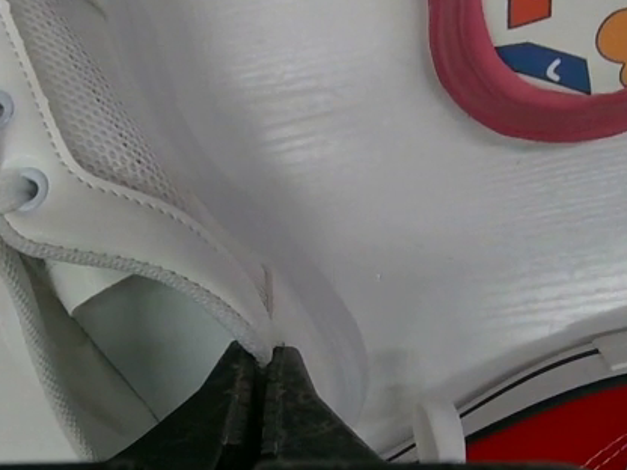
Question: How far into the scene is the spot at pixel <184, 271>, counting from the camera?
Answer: 13.0 cm

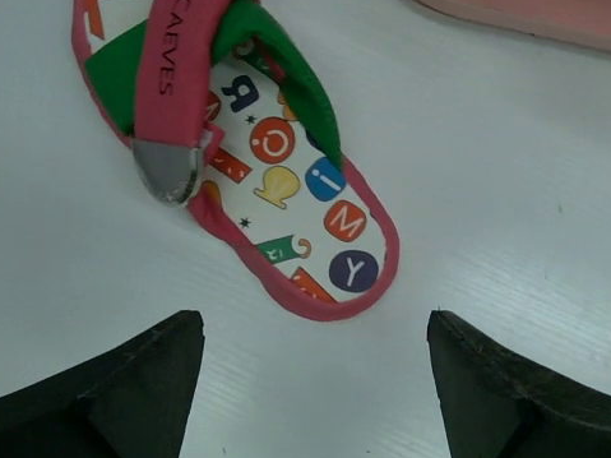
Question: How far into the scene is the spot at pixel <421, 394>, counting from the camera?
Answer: 30.6 cm

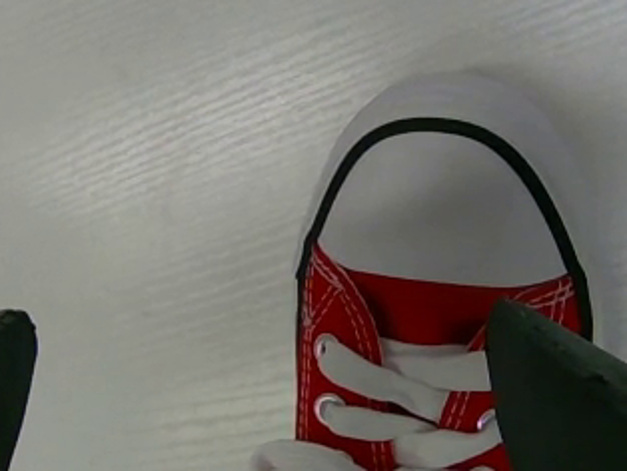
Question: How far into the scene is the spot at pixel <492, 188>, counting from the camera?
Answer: 19.7 cm

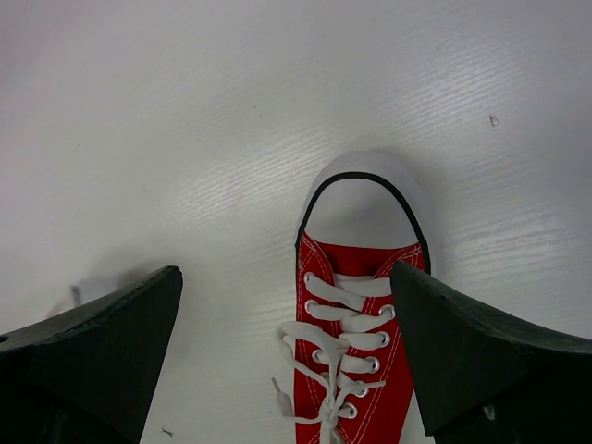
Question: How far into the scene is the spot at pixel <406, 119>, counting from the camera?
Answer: 22.5 cm

